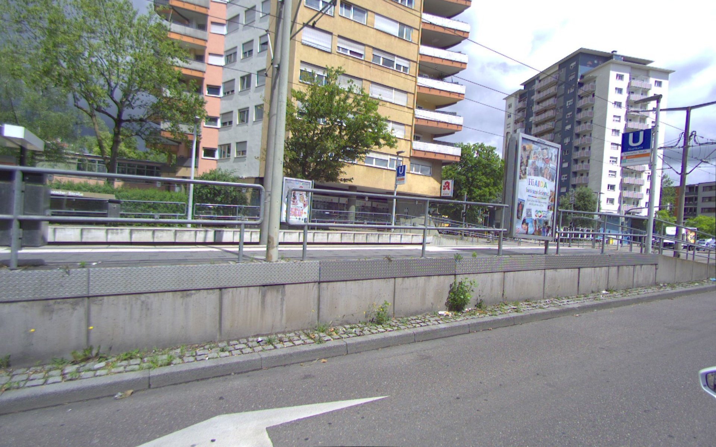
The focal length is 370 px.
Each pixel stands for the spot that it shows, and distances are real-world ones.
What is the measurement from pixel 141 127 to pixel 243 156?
747 cm

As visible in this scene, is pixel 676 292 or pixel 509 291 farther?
pixel 676 292

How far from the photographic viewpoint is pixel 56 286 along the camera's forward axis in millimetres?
3362

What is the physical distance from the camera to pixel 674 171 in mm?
24244

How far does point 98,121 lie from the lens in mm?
29734

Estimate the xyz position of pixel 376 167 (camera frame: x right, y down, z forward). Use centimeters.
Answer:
(130, -486, 3132)

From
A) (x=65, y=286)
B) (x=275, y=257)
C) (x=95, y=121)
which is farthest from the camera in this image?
(x=95, y=121)

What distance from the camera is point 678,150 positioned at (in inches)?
945

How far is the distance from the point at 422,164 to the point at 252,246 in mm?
31077

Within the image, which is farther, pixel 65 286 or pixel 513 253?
pixel 513 253

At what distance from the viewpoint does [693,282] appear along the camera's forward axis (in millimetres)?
9927

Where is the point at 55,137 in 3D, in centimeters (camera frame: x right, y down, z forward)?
(-2214, -618, 2664)

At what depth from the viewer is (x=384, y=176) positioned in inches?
1252

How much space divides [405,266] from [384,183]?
87.7 feet

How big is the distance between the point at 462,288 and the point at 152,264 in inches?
173

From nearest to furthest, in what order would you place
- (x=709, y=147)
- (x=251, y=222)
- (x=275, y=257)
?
1. (x=251, y=222)
2. (x=275, y=257)
3. (x=709, y=147)

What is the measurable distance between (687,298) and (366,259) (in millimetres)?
7997

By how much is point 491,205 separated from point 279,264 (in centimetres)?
398

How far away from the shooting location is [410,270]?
5550mm

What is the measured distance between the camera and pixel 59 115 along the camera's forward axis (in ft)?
89.1

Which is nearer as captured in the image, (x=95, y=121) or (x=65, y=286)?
(x=65, y=286)

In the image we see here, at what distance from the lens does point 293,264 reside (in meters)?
4.52

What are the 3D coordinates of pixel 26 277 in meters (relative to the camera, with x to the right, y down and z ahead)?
(-2.95, 0.44, 3.25)
